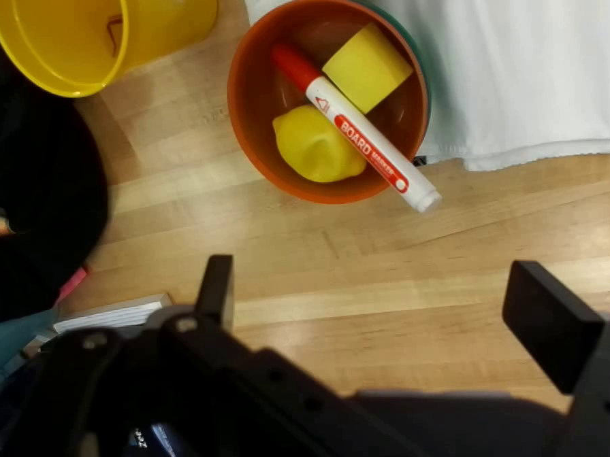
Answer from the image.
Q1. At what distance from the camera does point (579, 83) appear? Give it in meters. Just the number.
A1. 0.294

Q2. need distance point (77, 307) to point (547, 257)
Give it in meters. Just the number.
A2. 0.447

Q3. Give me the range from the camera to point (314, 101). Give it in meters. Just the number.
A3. 0.293

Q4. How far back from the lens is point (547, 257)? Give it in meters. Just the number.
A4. 0.352

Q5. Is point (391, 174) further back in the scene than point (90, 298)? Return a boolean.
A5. false

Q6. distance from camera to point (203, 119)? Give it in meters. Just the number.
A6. 0.383

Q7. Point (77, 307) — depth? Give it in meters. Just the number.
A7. 0.522

